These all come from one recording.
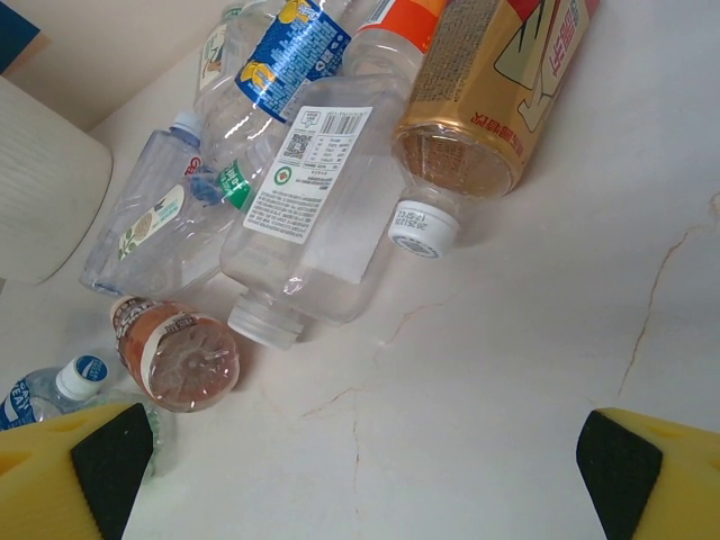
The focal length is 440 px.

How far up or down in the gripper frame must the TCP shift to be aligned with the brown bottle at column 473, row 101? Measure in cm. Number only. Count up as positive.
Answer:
5.2
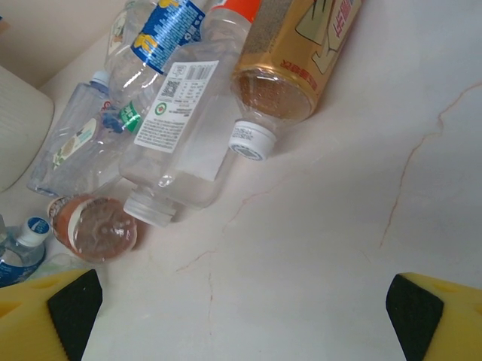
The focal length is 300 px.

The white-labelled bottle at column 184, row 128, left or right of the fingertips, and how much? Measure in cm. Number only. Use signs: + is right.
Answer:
-4.4
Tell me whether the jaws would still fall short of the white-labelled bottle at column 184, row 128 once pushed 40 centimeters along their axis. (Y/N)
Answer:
N
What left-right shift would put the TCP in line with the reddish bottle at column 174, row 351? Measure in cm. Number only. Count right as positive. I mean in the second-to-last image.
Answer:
-10.5
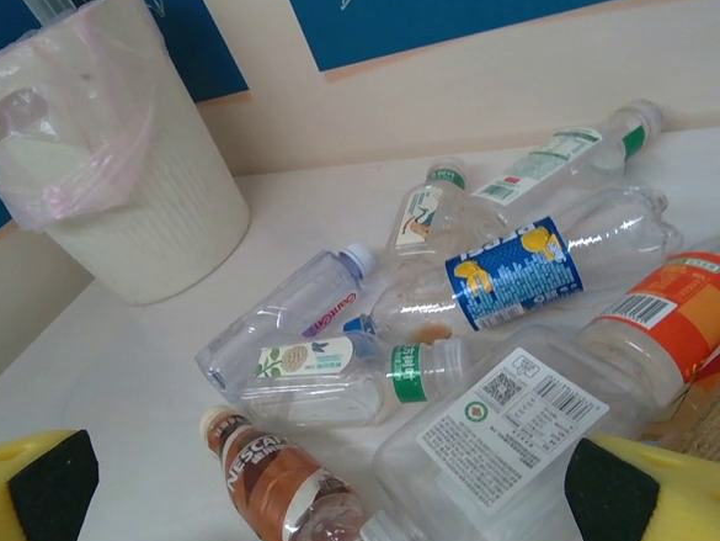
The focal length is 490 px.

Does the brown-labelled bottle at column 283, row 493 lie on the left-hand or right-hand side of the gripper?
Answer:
left
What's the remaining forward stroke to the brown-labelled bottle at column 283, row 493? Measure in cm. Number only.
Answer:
11.9
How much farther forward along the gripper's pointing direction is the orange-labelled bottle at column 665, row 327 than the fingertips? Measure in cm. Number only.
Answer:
14.4
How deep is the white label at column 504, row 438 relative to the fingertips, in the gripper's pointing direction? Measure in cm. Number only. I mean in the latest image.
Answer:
12.3
